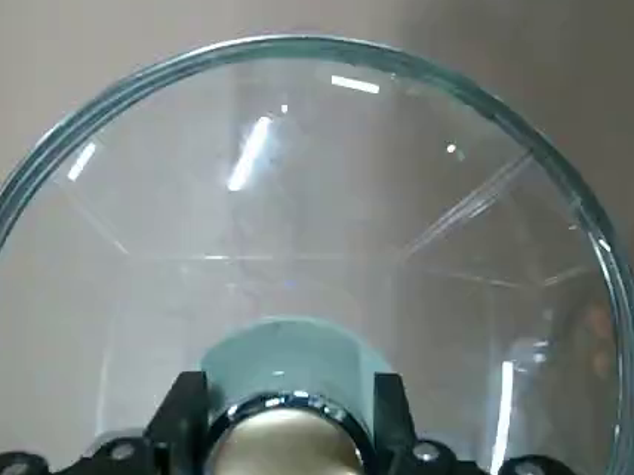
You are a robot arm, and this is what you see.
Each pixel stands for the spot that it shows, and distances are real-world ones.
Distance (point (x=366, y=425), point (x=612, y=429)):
4.3 in
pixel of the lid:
(x=289, y=190)
